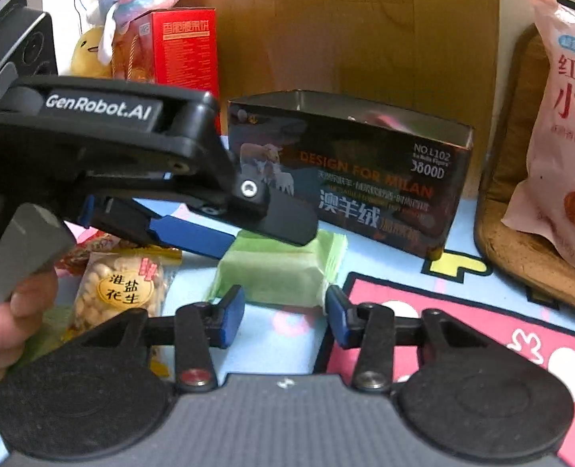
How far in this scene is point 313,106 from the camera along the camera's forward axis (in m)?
0.320

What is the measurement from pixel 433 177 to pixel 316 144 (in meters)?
0.087

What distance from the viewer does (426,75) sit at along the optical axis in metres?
0.259

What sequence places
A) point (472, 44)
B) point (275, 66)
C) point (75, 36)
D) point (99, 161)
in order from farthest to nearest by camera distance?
1. point (75, 36)
2. point (275, 66)
3. point (472, 44)
4. point (99, 161)

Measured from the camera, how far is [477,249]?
20.7 cm

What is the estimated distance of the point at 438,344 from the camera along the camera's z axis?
0.223 ft

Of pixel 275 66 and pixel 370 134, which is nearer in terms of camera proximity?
pixel 370 134

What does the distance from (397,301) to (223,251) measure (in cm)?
11.3

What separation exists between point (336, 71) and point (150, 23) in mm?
242

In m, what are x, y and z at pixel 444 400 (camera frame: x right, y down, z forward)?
(0.031, 0.033, 0.046)

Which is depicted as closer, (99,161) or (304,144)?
(99,161)

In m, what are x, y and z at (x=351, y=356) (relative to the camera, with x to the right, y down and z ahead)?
(0.032, 0.062, 0.138)

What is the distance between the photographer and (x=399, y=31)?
0.798 ft

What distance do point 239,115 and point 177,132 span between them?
0.639ft

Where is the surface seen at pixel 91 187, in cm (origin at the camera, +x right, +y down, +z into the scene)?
(-7.3, -1.6, 9.3)

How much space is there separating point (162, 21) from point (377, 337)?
1.287 ft

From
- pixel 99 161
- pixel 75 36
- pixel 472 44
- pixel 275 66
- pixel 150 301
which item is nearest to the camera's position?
pixel 99 161

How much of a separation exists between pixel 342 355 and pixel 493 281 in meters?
0.128

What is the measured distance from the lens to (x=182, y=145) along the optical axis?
61 millimetres

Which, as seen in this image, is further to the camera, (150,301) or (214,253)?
(214,253)

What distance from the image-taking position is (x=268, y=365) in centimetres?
13.5

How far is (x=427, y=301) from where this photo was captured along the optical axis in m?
0.165

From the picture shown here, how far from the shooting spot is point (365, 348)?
71 mm
